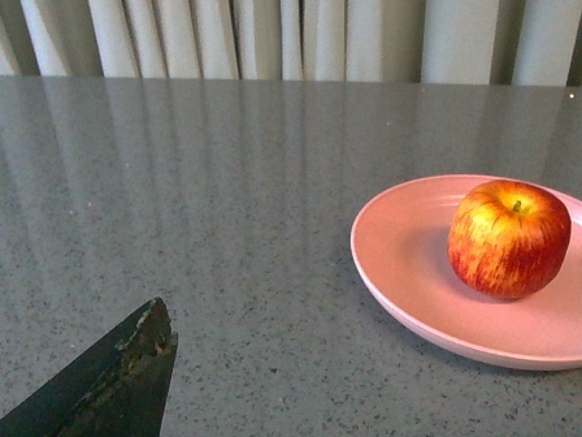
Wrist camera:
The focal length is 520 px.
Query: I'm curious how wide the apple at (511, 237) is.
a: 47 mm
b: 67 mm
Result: b
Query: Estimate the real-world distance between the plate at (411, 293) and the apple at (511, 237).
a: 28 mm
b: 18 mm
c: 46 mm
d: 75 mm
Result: d
